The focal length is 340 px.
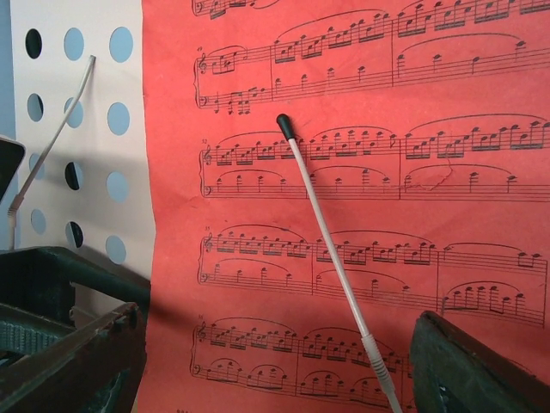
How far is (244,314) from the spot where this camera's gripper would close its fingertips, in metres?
0.084

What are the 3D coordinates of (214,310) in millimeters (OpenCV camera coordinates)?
(-32, 57, 181)

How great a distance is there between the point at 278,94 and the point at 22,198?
21.7cm

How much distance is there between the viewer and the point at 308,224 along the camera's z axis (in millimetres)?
163

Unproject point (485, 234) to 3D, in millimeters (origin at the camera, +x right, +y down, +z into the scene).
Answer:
(83, 12, 132)

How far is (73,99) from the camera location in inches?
8.53

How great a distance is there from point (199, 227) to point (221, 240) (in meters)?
0.016

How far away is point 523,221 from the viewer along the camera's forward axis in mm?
125

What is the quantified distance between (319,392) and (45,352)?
0.437 feet

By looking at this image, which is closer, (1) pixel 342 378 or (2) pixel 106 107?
(1) pixel 342 378

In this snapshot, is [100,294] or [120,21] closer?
[120,21]

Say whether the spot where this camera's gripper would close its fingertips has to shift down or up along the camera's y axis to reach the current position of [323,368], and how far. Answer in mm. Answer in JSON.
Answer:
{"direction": "down", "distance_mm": 46}

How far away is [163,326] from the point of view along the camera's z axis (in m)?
0.191

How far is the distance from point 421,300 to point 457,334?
69mm

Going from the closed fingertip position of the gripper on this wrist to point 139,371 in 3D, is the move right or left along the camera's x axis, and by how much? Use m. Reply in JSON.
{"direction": "left", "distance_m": 0.037}

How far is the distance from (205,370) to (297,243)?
86 millimetres

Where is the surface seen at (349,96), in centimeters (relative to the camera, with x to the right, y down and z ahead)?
(3.3, -4.7, 14.6)

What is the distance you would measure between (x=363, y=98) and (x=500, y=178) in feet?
0.204

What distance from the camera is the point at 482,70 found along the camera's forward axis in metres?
0.122

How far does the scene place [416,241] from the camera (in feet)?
0.469

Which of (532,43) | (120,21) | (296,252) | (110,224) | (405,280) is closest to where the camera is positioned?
(532,43)

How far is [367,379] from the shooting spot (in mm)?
154

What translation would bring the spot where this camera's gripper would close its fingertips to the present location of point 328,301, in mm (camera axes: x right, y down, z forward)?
(24, 14, 65)

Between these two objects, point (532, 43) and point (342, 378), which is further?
point (342, 378)

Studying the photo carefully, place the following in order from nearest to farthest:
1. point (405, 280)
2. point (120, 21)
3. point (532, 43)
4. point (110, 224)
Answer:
point (532, 43)
point (405, 280)
point (120, 21)
point (110, 224)

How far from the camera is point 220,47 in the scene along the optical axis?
16.8 centimetres

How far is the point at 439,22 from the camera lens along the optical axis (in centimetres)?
12.6
